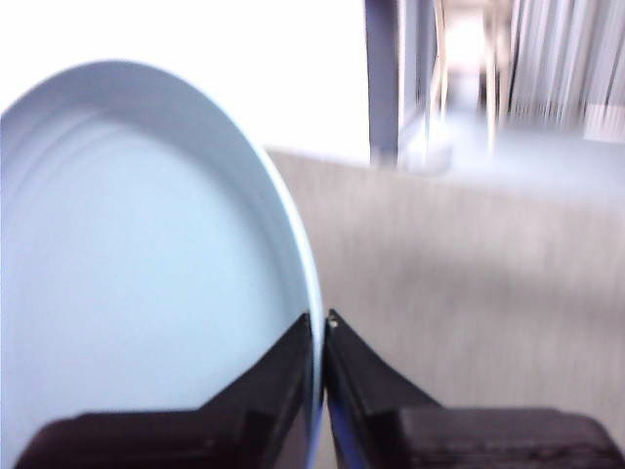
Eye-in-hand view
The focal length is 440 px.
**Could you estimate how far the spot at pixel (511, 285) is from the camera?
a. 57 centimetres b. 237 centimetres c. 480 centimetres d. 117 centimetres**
a.

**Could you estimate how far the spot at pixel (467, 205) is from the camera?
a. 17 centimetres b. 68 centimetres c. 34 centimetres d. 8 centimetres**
b.

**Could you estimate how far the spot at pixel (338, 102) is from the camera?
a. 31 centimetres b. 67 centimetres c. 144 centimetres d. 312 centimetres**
c.

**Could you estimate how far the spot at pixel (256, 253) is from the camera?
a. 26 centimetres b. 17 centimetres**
b.

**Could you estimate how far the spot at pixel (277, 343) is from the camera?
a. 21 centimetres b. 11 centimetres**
b.

